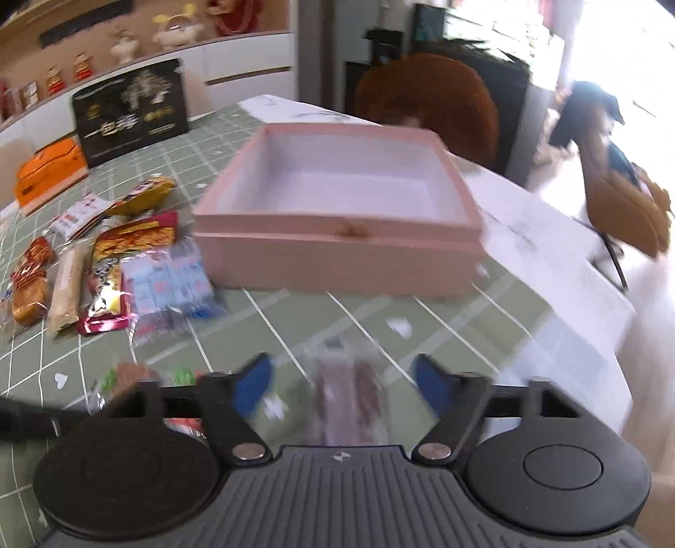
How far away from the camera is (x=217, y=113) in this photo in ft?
1.90

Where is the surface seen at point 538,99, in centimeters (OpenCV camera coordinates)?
(120.8, -113.5, 140.4)

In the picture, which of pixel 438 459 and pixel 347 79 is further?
pixel 347 79

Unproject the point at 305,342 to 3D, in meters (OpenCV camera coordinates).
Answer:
(-0.023, 0.037, 0.202)

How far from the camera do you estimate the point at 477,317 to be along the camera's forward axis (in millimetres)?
218

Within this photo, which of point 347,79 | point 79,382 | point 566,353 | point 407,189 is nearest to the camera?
point 79,382

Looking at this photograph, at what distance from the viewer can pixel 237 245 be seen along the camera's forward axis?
8.34 inches

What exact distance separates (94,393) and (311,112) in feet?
1.89

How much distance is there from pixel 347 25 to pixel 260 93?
1.86 meters

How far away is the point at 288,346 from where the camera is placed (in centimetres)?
19.9

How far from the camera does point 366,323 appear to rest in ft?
0.70

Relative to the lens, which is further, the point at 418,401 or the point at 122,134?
the point at 122,134

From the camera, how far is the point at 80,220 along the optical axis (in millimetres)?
277

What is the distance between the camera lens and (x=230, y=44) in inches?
38.97

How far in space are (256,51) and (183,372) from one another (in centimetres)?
144.1

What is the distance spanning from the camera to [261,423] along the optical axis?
0.531 feet

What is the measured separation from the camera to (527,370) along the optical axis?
0.611ft

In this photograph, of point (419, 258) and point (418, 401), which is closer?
point (418, 401)

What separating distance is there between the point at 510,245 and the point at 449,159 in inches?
4.10

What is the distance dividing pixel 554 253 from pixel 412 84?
2.770 ft

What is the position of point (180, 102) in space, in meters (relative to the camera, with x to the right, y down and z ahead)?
(-0.307, -0.347, 0.469)

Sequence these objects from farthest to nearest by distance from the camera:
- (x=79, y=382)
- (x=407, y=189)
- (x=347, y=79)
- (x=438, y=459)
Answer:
(x=347, y=79) > (x=407, y=189) > (x=79, y=382) > (x=438, y=459)

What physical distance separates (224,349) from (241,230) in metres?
0.08
